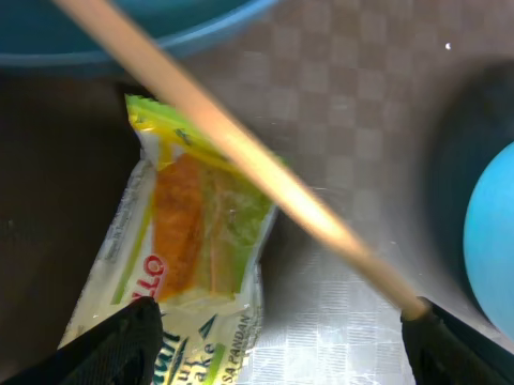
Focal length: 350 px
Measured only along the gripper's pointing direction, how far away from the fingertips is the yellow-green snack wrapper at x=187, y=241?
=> 1.0 inches along the approach axis.
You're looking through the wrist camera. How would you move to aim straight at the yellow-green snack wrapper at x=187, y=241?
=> Approximately 1.2 inches to the left and 0.3 inches up.
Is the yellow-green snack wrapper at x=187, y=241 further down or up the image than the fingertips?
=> In the image, the yellow-green snack wrapper at x=187, y=241 appears further up.
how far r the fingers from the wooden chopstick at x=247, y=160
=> That's about 1.9 inches.
